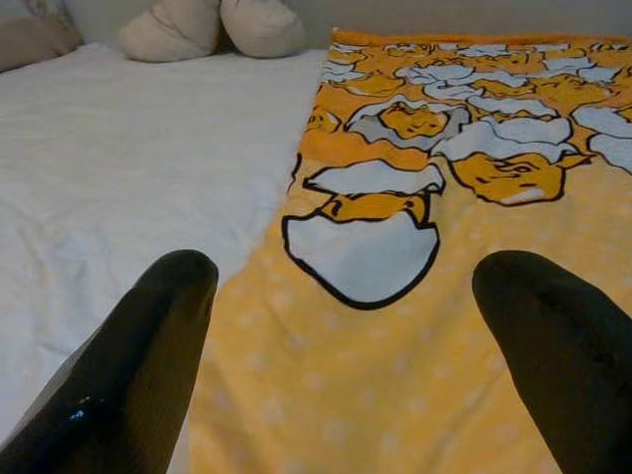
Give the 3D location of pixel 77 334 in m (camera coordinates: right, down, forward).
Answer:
(-0.162, 0.066, 0.273)

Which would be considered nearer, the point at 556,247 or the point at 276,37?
the point at 556,247

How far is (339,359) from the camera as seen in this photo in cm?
22.0

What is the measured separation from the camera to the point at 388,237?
0.305 m

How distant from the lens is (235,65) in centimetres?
90.4

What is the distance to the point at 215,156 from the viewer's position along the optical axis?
51.6 cm

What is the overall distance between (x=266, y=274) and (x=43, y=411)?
0.696 feet

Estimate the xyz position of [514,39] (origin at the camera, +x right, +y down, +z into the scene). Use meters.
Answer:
(0.477, -0.475, 0.962)

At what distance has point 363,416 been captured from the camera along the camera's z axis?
198 mm

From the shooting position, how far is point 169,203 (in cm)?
41.8

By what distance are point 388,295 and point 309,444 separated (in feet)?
0.373

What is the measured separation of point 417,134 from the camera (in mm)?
511

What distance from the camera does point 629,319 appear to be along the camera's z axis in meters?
0.068

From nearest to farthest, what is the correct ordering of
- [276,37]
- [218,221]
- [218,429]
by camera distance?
[218,429] → [218,221] → [276,37]

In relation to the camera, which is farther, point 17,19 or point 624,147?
point 17,19

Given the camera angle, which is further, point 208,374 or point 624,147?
point 624,147

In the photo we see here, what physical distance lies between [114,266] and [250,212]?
131 mm

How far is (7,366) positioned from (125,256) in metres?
0.115

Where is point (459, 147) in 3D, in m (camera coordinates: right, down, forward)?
(0.166, -0.103, 0.463)

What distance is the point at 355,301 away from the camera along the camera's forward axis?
254 mm

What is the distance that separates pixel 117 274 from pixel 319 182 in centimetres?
20.2

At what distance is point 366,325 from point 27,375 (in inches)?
8.30

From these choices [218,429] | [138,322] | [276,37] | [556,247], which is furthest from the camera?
[276,37]
